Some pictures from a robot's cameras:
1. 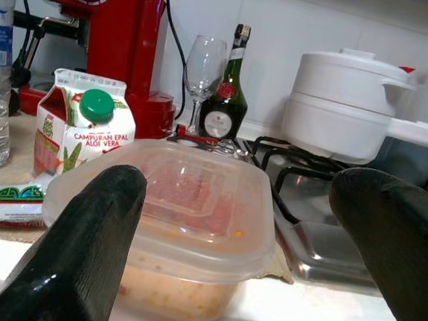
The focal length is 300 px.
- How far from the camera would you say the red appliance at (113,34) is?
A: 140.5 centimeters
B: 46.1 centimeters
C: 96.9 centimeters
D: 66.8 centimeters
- B
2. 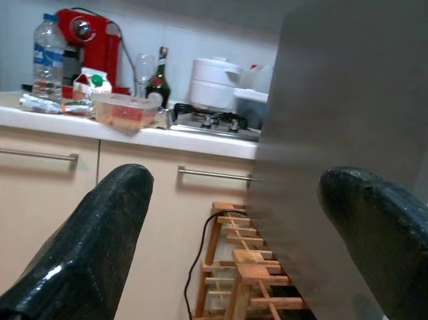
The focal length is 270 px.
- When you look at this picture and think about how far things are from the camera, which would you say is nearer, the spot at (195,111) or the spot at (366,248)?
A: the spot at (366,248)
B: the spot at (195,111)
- A
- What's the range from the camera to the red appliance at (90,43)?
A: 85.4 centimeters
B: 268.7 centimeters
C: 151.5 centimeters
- A
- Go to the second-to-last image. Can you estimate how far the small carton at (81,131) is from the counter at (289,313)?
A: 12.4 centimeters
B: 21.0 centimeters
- B
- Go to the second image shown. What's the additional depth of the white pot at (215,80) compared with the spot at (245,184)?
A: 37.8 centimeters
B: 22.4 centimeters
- B
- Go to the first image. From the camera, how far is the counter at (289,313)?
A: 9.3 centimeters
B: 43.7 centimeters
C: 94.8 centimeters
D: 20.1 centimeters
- D
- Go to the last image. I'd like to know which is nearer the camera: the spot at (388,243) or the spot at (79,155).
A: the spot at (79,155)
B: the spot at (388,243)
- B
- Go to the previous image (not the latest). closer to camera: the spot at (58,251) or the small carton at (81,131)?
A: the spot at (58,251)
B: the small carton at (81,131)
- A
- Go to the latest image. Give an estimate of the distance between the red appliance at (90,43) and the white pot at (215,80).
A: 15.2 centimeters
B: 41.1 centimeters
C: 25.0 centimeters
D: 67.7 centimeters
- B
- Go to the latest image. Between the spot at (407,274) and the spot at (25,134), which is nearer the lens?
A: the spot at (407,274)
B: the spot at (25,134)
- A
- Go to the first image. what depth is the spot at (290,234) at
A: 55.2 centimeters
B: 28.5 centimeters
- B
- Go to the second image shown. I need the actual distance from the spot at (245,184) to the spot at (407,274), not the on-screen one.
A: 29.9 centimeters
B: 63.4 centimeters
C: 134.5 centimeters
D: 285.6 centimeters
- B
